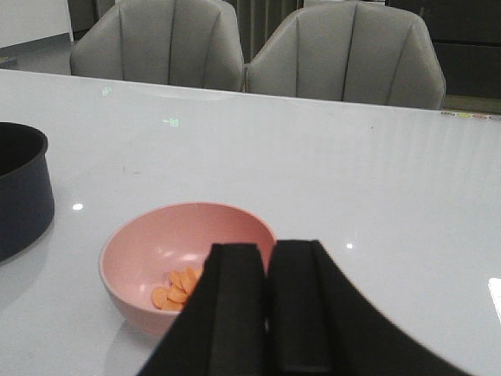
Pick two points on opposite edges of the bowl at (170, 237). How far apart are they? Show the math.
True span ~ 13.4 cm
Edges: (112, 299), (248, 212)
Apparent span = sqrt((248 - 112)**2 + (299 - 212)**2) = 161 px
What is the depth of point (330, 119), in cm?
77.5
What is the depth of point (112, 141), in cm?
65.9
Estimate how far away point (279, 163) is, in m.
0.60
